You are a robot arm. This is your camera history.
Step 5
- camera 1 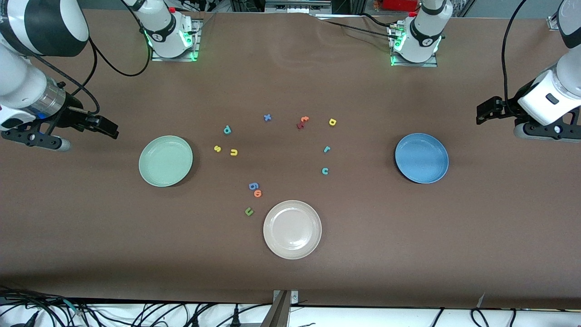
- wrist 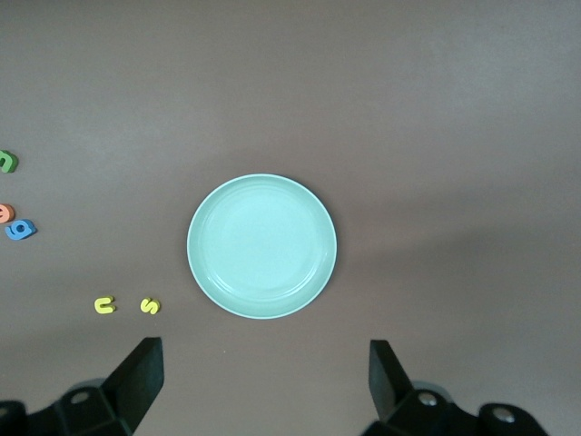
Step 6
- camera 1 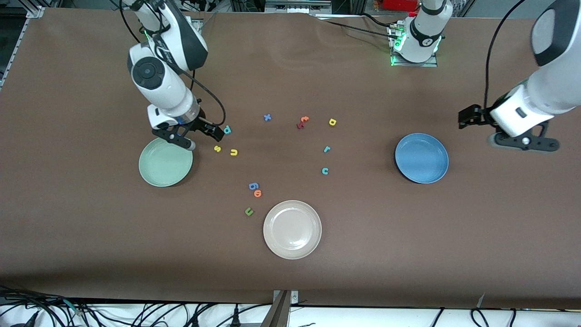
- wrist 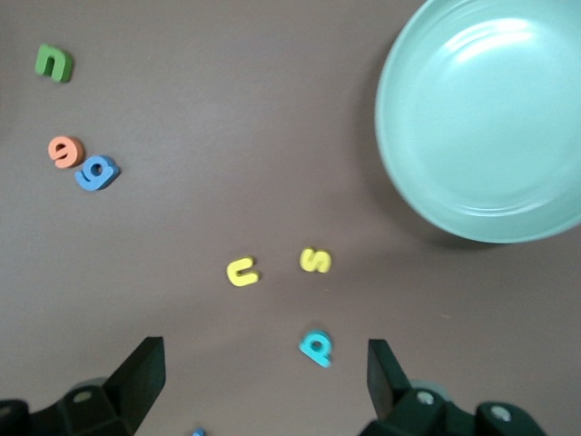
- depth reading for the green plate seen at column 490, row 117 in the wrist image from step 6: 10.7 inches
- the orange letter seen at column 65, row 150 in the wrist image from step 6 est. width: 1.2 inches
